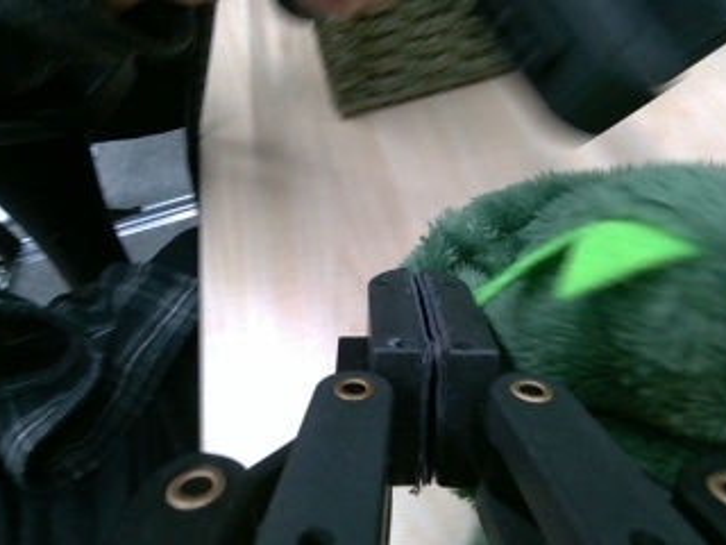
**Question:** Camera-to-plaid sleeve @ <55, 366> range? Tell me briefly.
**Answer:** Around 260 mm.

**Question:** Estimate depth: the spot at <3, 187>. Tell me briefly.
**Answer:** Somewhere near 338 mm.

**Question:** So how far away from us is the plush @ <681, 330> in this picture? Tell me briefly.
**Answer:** Looks like 79 mm.

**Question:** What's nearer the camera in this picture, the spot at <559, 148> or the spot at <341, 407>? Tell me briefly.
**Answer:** Should be the spot at <341, 407>.

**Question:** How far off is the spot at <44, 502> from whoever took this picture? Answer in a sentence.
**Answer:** It's roughly 238 mm from the lens.

